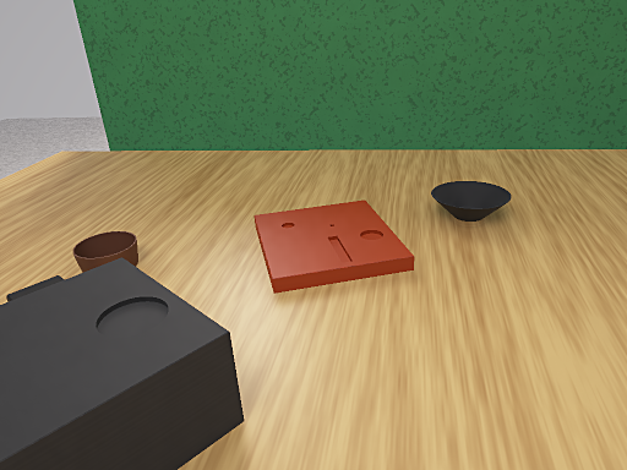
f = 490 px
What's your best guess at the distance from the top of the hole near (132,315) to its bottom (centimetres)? 0.4
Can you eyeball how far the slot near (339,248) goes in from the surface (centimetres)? 0.4
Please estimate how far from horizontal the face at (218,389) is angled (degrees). 90
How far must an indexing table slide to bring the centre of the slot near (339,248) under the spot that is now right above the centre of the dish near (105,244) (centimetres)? 23.1
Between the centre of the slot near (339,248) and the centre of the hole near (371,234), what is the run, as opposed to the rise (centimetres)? 4.3
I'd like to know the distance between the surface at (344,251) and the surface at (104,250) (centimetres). 25.2
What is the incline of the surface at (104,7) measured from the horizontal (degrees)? 90
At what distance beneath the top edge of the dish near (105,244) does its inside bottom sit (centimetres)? 2.3
